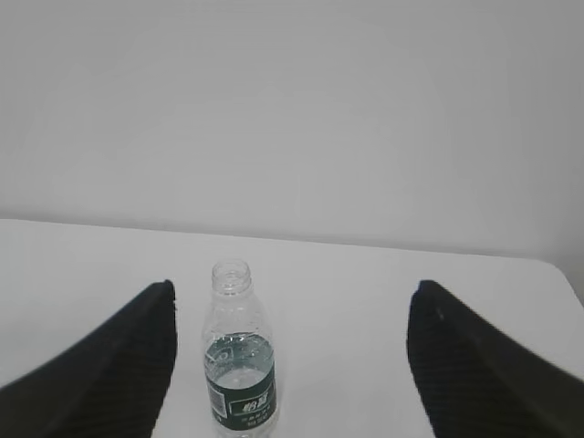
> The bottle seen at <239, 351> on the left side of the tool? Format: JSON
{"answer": true}
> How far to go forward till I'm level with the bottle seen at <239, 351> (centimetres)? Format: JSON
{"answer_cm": 17.1}
